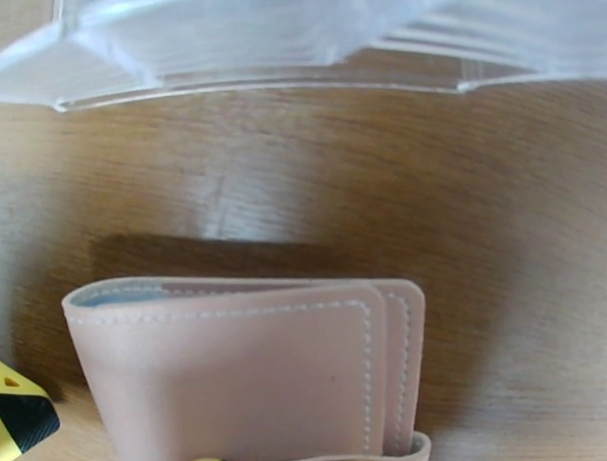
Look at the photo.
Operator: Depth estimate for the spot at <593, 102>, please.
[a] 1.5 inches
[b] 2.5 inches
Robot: b
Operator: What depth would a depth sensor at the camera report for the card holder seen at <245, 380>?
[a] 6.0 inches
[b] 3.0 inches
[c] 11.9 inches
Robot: b
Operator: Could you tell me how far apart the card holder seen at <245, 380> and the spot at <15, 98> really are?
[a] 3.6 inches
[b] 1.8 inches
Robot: a
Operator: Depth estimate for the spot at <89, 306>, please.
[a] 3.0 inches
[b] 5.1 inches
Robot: a
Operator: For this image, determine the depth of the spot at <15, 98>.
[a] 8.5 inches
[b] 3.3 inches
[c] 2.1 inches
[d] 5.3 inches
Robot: b
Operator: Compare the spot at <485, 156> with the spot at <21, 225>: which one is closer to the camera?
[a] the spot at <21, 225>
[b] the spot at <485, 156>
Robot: b
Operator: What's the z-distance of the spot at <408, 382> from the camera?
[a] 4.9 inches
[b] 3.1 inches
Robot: b
